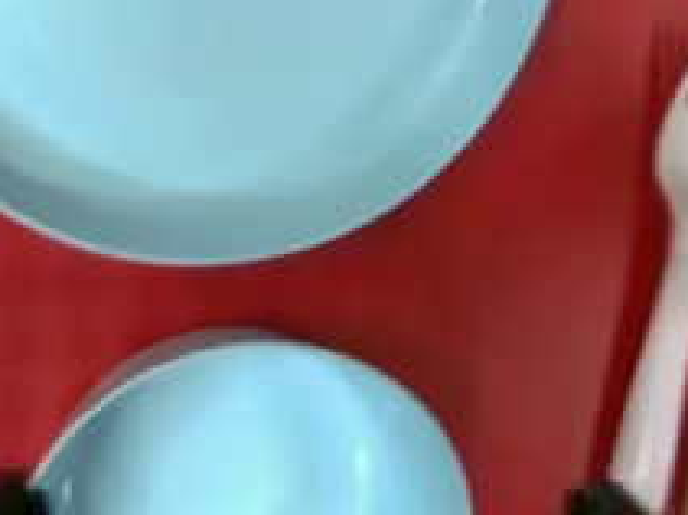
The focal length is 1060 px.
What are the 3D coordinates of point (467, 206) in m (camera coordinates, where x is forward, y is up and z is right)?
(0.313, 0.015, 0.036)

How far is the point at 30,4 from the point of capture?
0.855ft

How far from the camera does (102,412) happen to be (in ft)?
0.94

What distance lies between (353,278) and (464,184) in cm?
4.3

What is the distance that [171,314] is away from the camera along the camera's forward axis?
0.973ft

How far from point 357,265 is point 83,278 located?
0.08 meters

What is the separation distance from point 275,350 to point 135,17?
9.5 cm

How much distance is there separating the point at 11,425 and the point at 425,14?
0.16 meters

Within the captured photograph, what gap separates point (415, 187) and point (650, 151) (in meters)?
0.09

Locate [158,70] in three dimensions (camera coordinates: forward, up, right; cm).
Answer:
(27.4, 4.9, -4.9)

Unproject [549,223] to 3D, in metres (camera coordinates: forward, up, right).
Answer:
(0.322, 0.011, 0.062)

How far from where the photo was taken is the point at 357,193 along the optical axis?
0.29 meters

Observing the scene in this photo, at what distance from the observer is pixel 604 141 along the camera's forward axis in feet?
1.05

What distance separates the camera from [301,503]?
0.32 m

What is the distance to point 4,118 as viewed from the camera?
265 mm

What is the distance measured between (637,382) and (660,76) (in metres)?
0.10

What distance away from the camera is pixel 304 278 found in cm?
30.5

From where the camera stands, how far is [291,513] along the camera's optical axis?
32.1 cm
